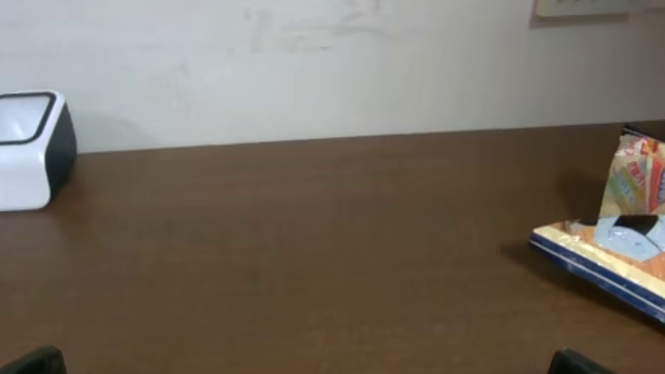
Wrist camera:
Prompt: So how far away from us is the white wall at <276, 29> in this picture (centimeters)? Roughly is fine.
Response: Roughly 56 cm from the viewpoint.

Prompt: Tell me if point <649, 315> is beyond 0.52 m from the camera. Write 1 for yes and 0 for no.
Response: 0

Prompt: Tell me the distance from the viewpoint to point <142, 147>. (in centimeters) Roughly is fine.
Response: Maybe 61 cm.

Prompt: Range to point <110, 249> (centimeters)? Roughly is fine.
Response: Approximately 42 cm.

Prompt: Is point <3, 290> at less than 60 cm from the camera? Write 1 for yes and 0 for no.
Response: 1

